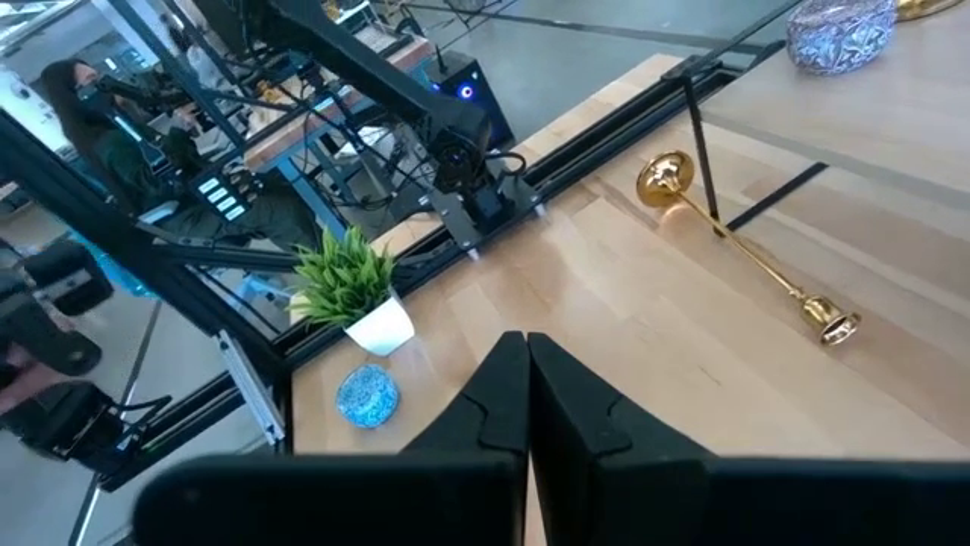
(1) how far forward must the claw go to be level with the gold stem seen at (796, 293)
Solution: 27.3 centimeters
(2) How far in front of the tool tip does the blue patterned bowl seen at (840, 29) sit along the approach axis, ignoring sideways offset?
Solution: 26.7 centimeters
(3) How much up-down offset separates the blue patterned bowl seen at (840, 29) from the TCP's approach line in the tool frame?
Solution: up 9.1 centimeters
(4) So is the gold stem seen at (796, 293) left of the fingers, or right of them?
Solution: right
